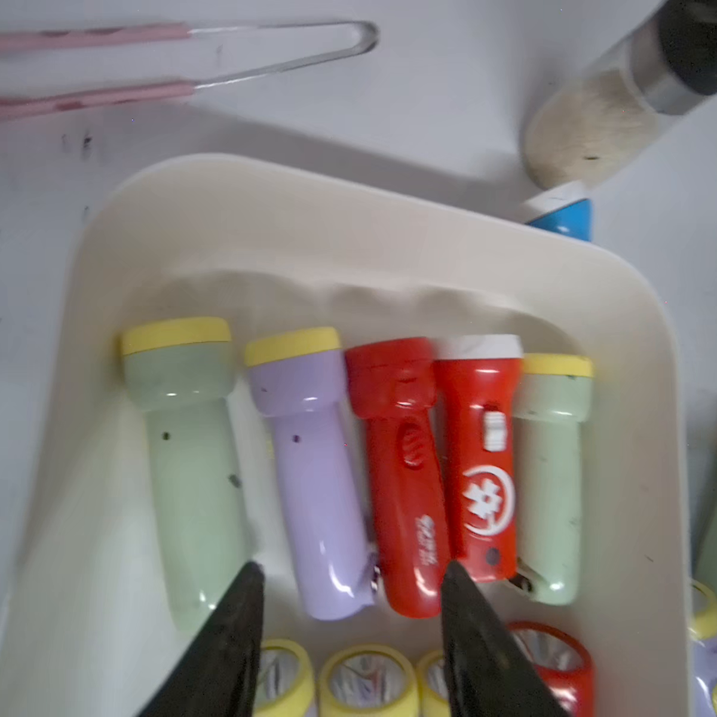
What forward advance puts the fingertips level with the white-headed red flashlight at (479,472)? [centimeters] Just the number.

8.8

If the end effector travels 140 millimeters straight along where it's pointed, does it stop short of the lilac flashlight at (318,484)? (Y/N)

N.

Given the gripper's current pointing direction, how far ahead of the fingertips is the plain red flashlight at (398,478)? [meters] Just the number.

0.077

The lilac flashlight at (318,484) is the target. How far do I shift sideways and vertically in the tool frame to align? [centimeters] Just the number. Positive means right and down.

(-1.4, 4.0)

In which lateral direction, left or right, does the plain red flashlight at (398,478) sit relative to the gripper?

right

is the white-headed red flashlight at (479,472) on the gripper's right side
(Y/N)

Y.

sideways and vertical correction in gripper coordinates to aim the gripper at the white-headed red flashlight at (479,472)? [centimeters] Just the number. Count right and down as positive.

(6.3, 5.1)

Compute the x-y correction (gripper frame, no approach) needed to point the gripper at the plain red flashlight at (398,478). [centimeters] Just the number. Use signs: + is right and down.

(2.2, 4.3)

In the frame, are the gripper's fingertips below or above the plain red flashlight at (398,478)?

Below.

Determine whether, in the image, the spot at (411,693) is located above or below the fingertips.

Below.

